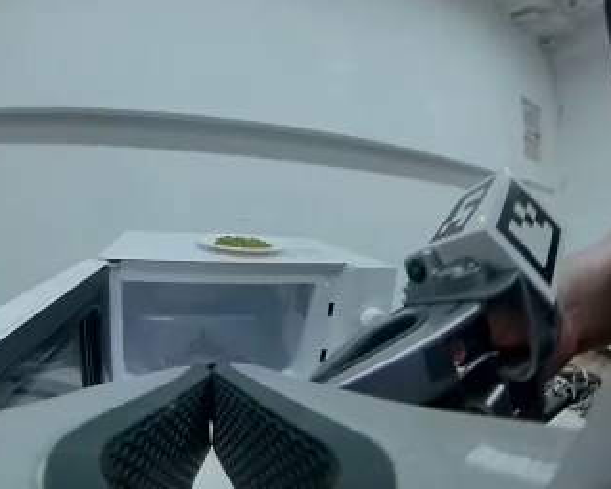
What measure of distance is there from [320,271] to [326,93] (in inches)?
53.75

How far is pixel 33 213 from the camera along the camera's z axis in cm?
103.5

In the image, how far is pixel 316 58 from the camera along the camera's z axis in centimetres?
144.2

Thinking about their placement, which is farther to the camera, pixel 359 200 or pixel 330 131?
pixel 359 200

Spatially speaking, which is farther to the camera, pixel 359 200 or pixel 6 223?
pixel 359 200

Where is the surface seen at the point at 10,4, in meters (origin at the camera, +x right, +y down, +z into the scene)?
(-1.393, -1.249, 0.674)

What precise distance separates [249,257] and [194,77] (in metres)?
1.215

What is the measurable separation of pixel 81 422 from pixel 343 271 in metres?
0.410

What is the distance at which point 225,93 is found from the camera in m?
1.266

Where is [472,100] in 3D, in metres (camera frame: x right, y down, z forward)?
(1.307, -1.032, 2.030)

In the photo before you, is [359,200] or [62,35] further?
[359,200]

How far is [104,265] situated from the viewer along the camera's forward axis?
0.912 ft

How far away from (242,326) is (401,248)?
160.6 centimetres

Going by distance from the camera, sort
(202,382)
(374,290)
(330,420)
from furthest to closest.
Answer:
(374,290)
(202,382)
(330,420)

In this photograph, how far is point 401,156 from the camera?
188.4 cm

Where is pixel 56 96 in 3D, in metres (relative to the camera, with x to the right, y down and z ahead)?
(-1.120, -0.702, 0.916)

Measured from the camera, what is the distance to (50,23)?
814mm

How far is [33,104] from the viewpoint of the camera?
2.853 feet

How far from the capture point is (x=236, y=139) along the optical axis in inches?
56.08

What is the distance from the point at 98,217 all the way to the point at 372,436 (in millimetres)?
1543

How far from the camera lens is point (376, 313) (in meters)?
0.451

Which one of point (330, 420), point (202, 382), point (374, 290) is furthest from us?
point (374, 290)

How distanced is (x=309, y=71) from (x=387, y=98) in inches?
20.87
